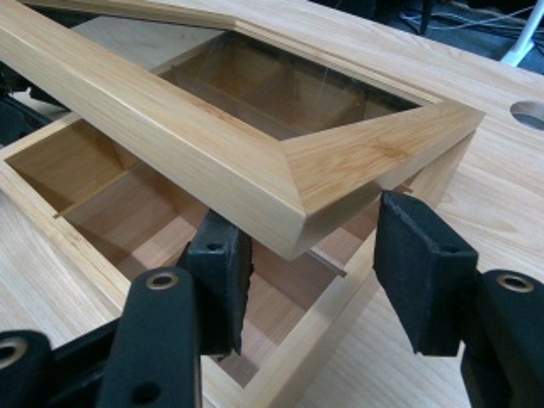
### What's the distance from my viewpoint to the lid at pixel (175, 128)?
100 mm

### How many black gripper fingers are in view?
There are two black gripper fingers in view.

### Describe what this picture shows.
A black gripper is positioned at the corner of a wooden compartment box whose framed, see-through top is raised, on a light wood-grain table.

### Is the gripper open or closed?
It is open.

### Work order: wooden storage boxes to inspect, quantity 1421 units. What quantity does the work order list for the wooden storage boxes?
1421 units

